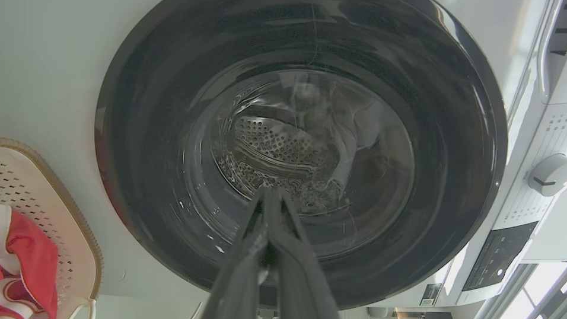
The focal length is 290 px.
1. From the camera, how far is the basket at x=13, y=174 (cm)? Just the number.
35.1
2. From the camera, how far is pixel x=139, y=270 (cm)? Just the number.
46.9
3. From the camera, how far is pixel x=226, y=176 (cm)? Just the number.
42.5
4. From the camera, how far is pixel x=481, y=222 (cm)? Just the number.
34.9
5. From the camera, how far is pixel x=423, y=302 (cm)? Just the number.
50.9
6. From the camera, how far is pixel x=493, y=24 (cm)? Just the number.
28.9
